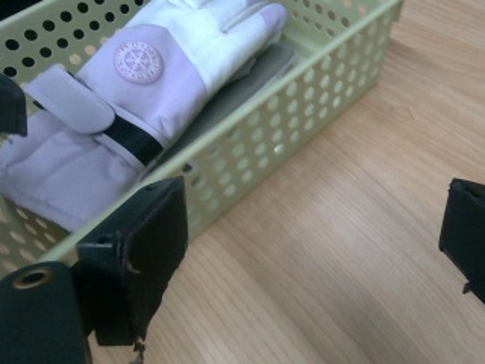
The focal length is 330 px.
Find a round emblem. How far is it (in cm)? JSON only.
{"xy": [138, 56], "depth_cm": 21.3}
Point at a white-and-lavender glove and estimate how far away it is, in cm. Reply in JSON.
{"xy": [120, 109], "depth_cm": 20.0}
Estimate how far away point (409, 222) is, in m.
0.215
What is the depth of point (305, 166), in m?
0.245
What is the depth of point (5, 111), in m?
0.120
